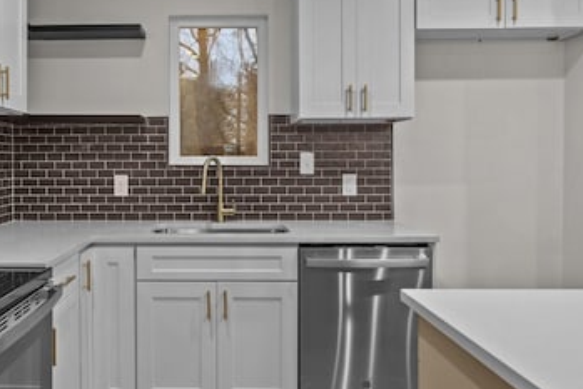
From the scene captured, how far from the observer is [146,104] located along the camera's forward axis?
3520mm

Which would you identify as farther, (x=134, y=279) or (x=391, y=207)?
(x=391, y=207)

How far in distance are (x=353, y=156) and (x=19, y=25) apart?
6.06 feet

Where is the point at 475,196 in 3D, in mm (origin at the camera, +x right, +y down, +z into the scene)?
(986, 5, 3732)

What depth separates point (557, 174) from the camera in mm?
3757

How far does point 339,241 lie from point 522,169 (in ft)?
4.38

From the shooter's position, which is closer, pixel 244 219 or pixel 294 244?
pixel 294 244

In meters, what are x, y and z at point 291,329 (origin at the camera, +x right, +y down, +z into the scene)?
(-0.01, 0.61, 3.01)

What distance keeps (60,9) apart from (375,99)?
5.73ft

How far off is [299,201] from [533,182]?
1267mm

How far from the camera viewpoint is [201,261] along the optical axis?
2.96 meters

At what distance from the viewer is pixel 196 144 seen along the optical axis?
3.61m

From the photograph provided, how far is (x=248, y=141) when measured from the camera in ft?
11.9

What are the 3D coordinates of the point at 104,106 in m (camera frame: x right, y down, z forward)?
(-1.03, -0.49, 3.49)

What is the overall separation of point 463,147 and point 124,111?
187 cm

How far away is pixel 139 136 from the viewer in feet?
11.6

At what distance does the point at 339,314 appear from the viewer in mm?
2998

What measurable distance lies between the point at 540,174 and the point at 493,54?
2.29ft

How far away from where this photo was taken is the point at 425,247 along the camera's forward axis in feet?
9.95

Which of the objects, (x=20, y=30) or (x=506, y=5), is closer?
(x=20, y=30)

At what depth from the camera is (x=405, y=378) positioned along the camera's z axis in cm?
305
